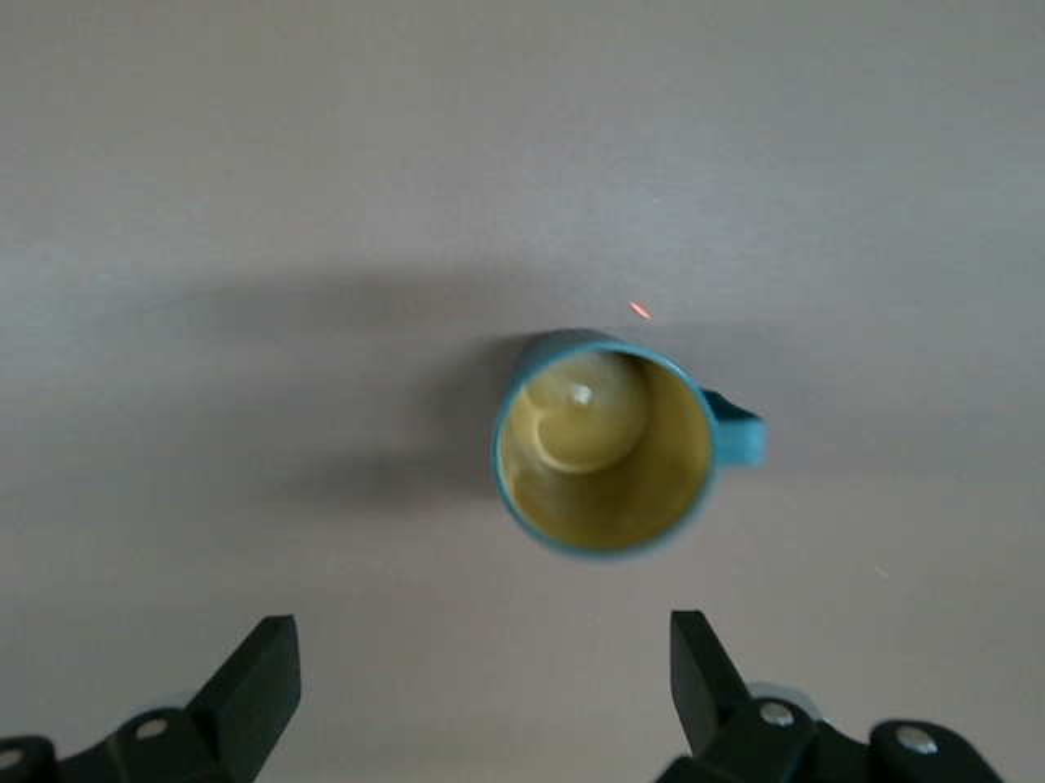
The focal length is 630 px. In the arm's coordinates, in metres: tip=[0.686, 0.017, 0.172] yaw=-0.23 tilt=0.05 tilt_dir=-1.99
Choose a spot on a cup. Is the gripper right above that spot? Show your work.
Cup: pixel (604, 446)
Going straight down, the gripper lands at: (504, 462)
Offset right in the picture ≈ 0.051 m
Offset up in the picture ≈ 0.006 m
Picture right, in the arm's axes = (cos(yaw), sin(yaw)) = (cos(-0.23), sin(-0.23)) = (0.974, -0.228)
Picture up, in the arm's axes = (-sin(yaw), cos(yaw)) = (0.228, 0.974)
Move = offset right × picture right + offset up × picture up = 0.051 × (0.974, -0.228) + 0.006 × (0.228, 0.974) = (0.051, -0.006) m
New position = tip + move = (0.686, 0.017) + (0.051, -0.006) = (0.737, 0.011) m
Length of the move = √(0.051² + (-0.006)²) = 0.051 m
Lined up (within 0.02 m)? 0.051 ≥ 0.02, so no
